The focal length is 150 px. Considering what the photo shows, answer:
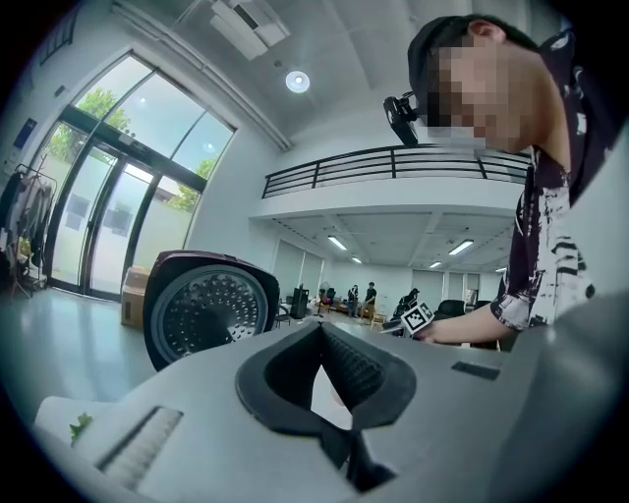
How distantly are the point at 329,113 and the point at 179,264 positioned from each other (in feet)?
16.598

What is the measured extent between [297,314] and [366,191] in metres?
4.251

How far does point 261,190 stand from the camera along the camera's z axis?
372.4 centimetres

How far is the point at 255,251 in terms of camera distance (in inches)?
146.20

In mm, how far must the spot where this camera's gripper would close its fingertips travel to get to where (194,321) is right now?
251

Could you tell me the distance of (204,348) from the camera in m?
0.216

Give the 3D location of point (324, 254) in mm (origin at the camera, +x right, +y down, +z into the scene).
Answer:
(366, 228, 6715)

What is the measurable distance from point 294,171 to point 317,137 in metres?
1.228

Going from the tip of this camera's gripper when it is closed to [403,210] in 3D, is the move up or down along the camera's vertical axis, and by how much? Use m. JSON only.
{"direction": "up", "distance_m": 0.649}

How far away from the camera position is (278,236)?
4.399 meters

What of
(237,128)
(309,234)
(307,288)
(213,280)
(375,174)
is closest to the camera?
(213,280)

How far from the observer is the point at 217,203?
9.180ft

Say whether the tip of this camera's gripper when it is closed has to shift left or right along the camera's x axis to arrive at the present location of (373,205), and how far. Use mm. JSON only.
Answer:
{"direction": "right", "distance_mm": 843}

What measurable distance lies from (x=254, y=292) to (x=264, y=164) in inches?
173.69

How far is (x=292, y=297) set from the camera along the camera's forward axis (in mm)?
5130

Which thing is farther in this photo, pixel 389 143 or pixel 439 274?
pixel 439 274

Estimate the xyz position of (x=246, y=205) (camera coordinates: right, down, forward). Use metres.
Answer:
(-1.739, -1.091, 3.386)

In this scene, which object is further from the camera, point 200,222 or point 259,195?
point 259,195

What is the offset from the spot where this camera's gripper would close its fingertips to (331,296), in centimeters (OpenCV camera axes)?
(62.2, 190.6, 598.5)

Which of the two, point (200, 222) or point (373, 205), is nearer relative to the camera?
point (373, 205)

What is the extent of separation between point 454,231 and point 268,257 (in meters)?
4.704

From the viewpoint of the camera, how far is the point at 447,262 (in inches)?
179.51

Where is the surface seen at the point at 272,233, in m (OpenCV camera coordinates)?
(-1.275, -0.483, 4.189)

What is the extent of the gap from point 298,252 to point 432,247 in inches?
172.61

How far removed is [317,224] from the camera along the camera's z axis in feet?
12.931

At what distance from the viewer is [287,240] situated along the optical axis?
4.748 metres

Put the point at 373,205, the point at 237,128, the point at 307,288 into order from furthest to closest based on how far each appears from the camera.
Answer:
the point at 307,288 > the point at 237,128 > the point at 373,205
